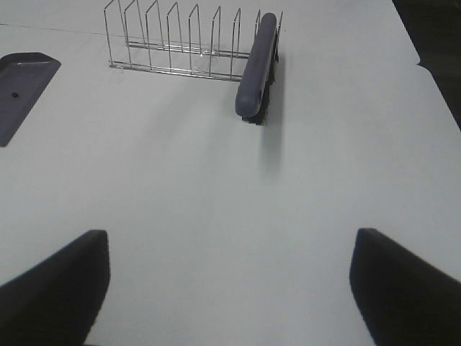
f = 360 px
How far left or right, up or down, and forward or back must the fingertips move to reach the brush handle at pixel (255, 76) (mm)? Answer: 36 right / 14 up / 332 forward
